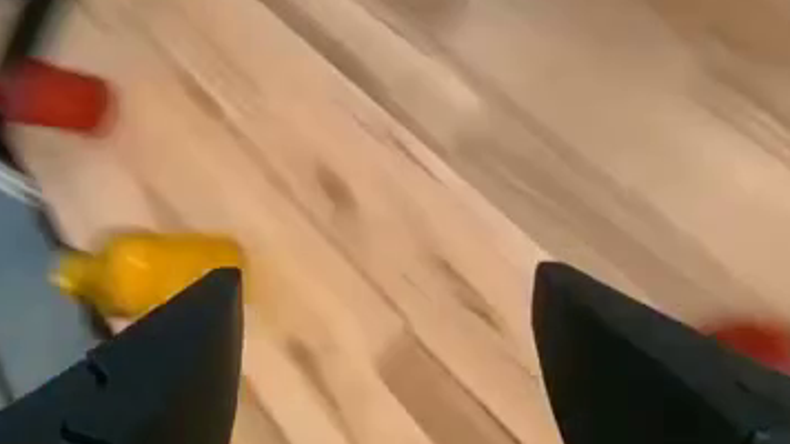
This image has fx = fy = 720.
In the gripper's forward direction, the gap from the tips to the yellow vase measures 0.32 m.
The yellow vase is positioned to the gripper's left.
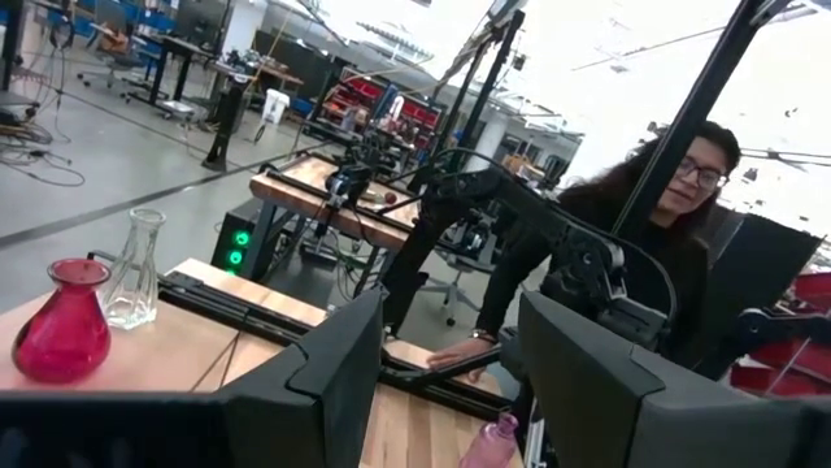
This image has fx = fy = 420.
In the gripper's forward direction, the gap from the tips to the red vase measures 0.21 m.
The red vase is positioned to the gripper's left.
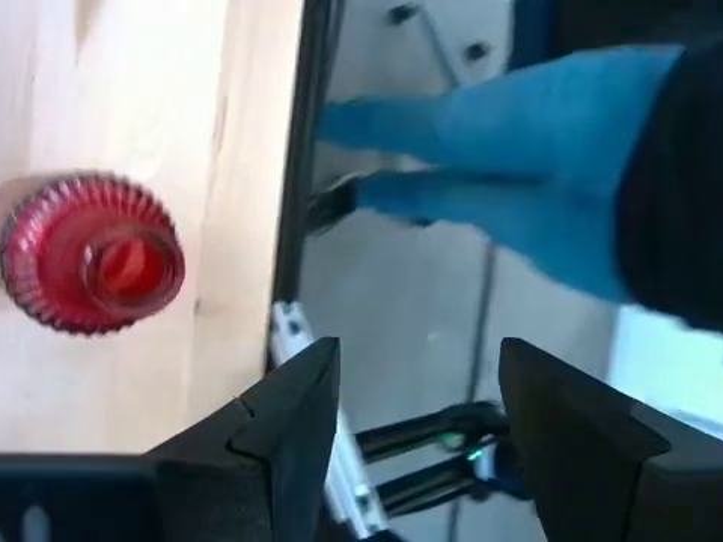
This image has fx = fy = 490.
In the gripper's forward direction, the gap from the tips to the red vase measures 0.04 m.
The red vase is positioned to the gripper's left.
